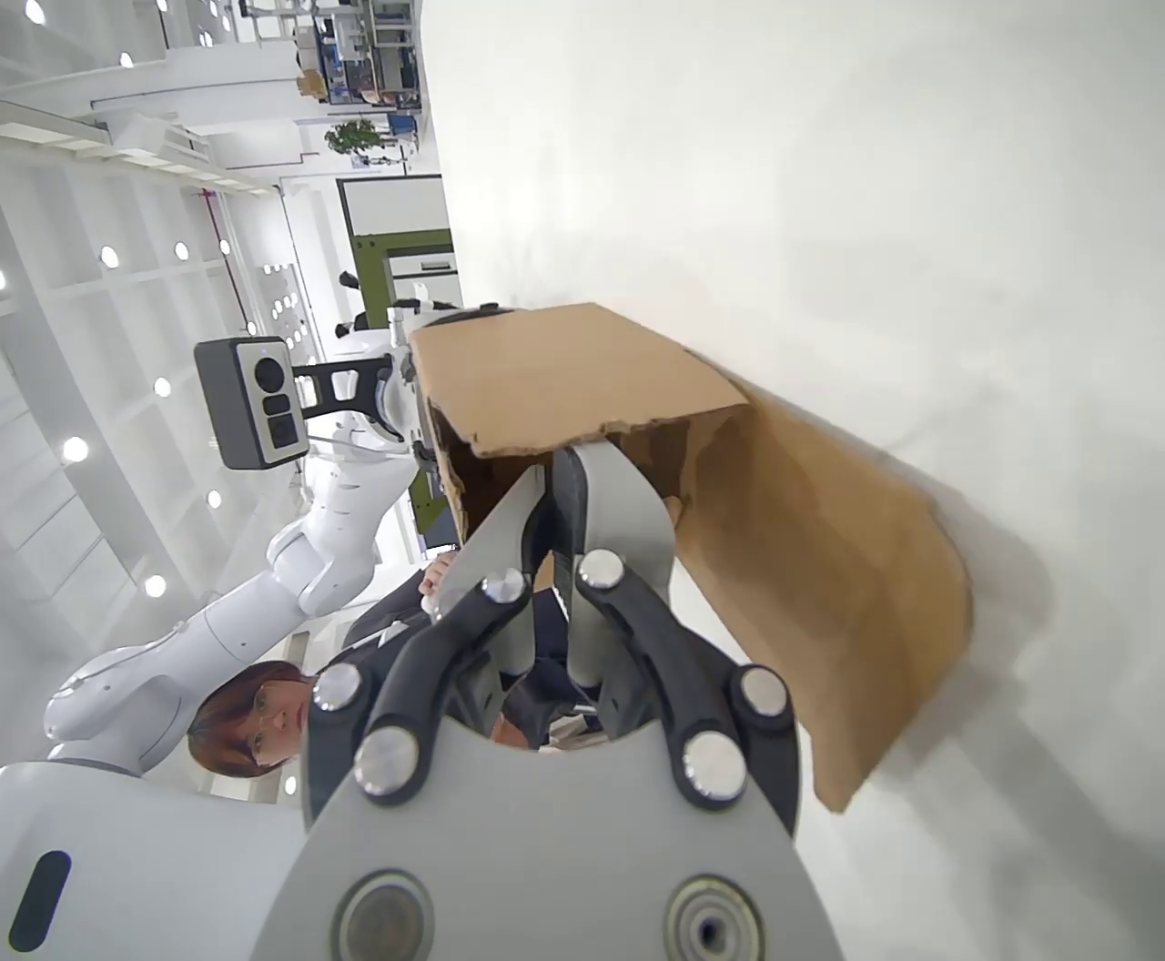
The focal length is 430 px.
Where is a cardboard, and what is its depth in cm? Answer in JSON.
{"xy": [826, 565], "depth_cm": 9.0}
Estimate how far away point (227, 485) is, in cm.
474.0
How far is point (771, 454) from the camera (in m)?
0.101
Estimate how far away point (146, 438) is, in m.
3.756
